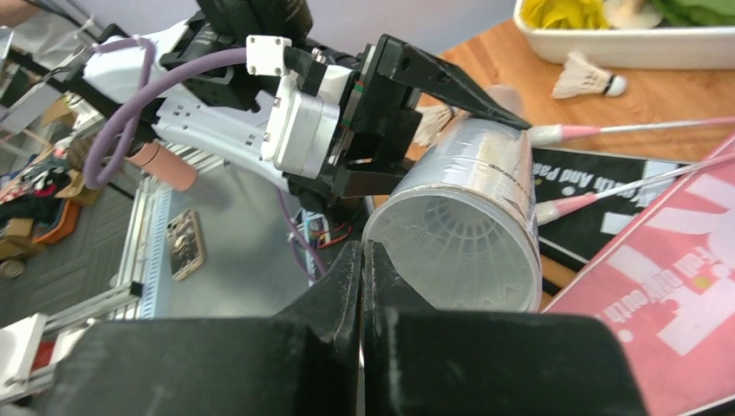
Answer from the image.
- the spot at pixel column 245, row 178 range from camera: 760mm
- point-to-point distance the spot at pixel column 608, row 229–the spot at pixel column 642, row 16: 308mm
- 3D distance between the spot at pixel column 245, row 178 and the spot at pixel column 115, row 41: 388mm
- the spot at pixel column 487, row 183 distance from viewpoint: 135mm
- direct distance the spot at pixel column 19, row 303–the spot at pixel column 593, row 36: 3423mm
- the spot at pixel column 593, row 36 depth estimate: 474mm
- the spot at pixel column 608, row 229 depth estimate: 421mm
